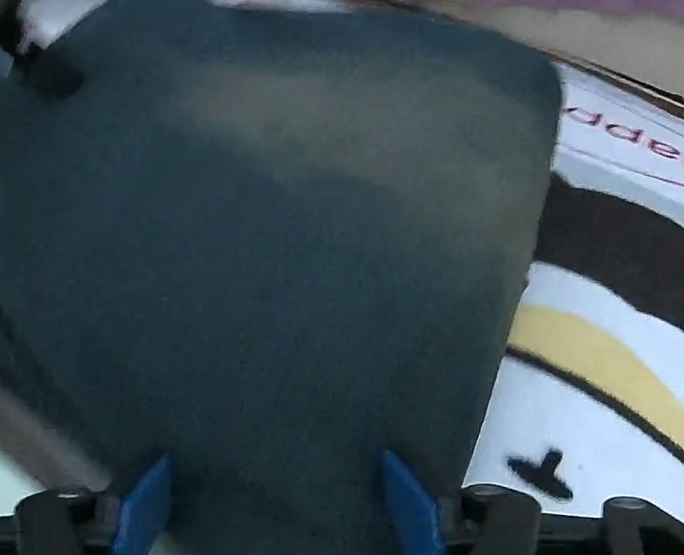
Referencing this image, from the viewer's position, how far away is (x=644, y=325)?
0.802 feet

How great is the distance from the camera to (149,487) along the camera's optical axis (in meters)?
0.11

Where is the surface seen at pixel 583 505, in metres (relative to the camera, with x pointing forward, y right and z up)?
(0.183, 0.076, -0.069)

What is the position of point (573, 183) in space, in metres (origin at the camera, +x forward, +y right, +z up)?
(0.321, 0.120, 0.049)

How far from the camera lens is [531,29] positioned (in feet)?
1.50

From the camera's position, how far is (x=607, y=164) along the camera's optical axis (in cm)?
34.0

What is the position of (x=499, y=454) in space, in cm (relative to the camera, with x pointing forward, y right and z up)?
(19.8, 5.1, -5.5)

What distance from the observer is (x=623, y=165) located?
339 mm

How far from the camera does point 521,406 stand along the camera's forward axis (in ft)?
0.69

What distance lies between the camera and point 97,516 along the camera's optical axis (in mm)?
91

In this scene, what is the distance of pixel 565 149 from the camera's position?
13.72 inches

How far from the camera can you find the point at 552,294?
254 mm

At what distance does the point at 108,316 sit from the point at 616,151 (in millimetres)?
299
